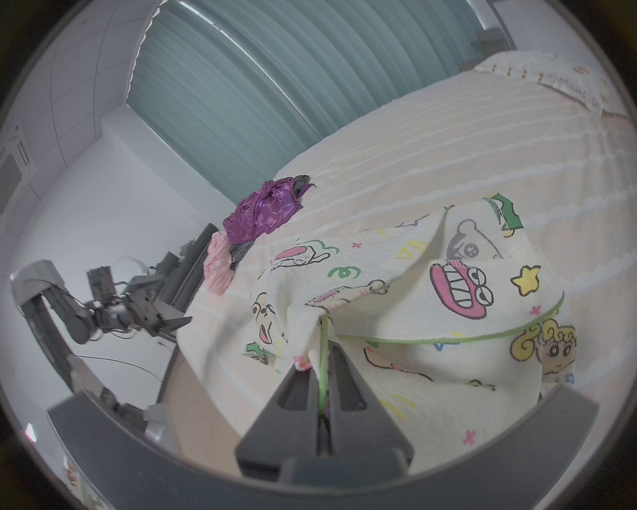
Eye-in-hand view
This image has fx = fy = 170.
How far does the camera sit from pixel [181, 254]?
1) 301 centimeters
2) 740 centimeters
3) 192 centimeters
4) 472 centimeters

3) 192 centimeters

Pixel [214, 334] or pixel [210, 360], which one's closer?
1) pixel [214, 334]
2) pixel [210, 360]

2) pixel [210, 360]

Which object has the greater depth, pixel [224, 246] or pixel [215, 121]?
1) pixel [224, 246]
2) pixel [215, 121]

2) pixel [215, 121]

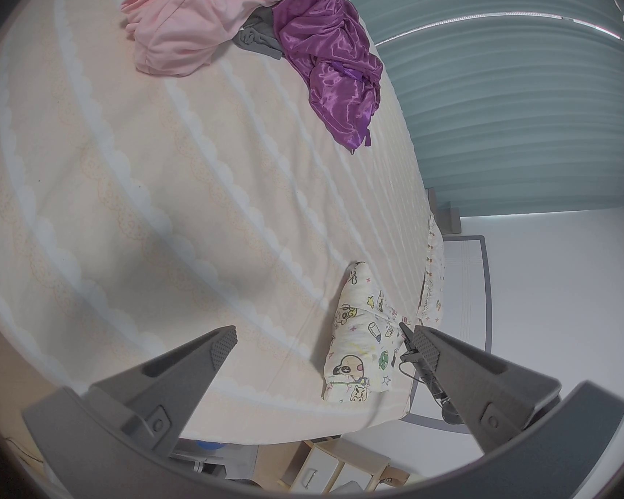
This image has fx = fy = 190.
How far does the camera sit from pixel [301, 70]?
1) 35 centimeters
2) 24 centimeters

2) 24 centimeters

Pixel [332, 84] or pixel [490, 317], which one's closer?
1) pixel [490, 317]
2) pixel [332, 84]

2) pixel [332, 84]

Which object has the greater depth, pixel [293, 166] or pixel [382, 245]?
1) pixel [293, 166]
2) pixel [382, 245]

2) pixel [382, 245]

